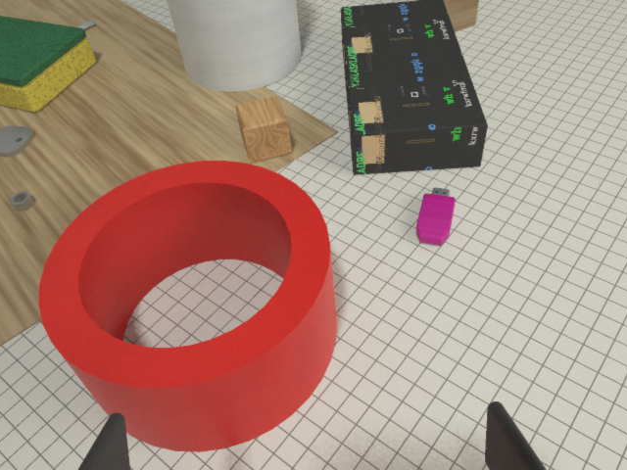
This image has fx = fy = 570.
larger camera distance the plug near <435, 216> or the key near <0, 140> = The key
deeper of the block near <461, 13> and the cube near <264, 128> = The block
the box near <409, 90> range from camera = 29.6 centimeters
nearest to cam (the spot at <286, 310>|the nut near <22, 201>) = The spot at <286, 310>
depth to the spot at <67, 318> = 18.7 centimeters
estimated depth of the spot at <558, 133> = 30.5 centimeters
the spot at <24, 419> depth value = 21.6 centimeters
lens-to-spot at <74, 290> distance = 19.5 centimeters
